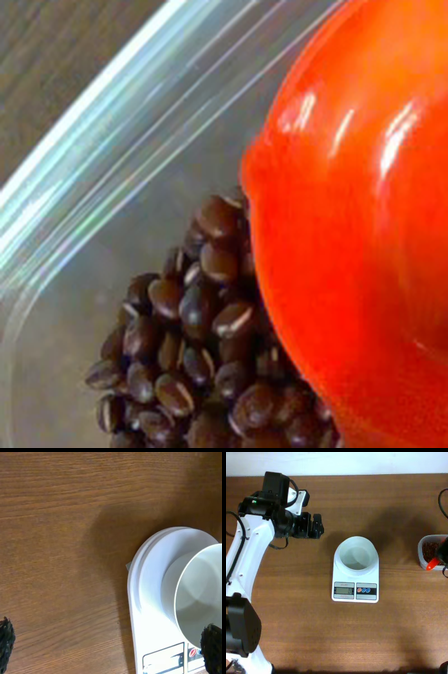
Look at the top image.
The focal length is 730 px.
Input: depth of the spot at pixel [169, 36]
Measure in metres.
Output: 0.096 m
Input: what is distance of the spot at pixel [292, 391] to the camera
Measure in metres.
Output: 0.112 m
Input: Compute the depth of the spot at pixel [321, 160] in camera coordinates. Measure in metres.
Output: 0.096 m
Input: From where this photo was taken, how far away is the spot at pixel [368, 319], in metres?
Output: 0.094 m
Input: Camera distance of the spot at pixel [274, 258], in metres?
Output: 0.089 m
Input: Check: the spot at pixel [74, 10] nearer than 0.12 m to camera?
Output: no
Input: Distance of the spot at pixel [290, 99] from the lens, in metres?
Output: 0.092 m
